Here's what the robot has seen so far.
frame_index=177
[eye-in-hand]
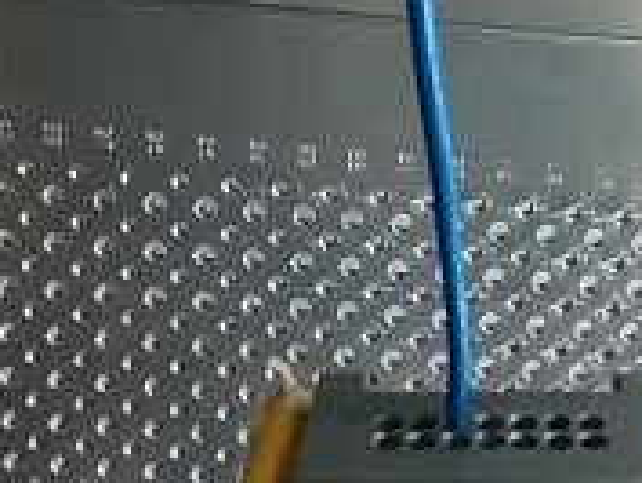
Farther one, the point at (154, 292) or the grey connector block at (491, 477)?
point at (154, 292)
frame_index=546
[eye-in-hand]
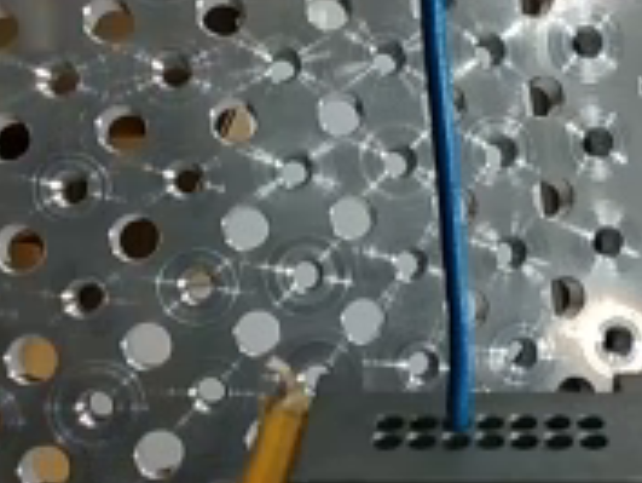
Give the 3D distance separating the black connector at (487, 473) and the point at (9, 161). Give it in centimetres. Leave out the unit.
12.9
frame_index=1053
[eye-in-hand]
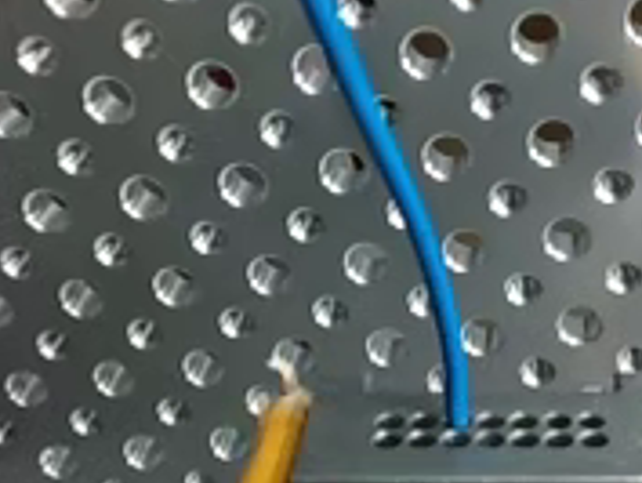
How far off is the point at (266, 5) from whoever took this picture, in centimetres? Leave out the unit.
19.7
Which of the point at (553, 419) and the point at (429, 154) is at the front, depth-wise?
point at (553, 419)
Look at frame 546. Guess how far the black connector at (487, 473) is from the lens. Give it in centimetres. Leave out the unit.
10.9
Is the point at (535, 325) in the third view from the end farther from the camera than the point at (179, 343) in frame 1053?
Yes.
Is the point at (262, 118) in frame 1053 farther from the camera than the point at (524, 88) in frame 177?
No.
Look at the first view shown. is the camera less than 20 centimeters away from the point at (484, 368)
No.
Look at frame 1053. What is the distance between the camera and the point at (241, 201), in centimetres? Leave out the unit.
21.8
